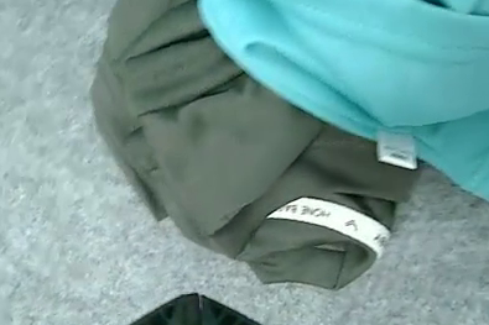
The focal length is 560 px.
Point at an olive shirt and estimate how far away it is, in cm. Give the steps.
Location: (223, 155)
Opposite edges: (110, 15), (363, 271)
Apparent span = sqrt((363 - 110)^2 + (271 - 15)^2) = 360 px
Physical span ≈ 14.4 cm
Depth = focal length * physical span / apparent span = 560 * 14.4 / 360 = 22.4 cm
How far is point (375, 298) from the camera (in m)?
0.24
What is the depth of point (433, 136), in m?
0.21
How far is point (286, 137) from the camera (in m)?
0.20
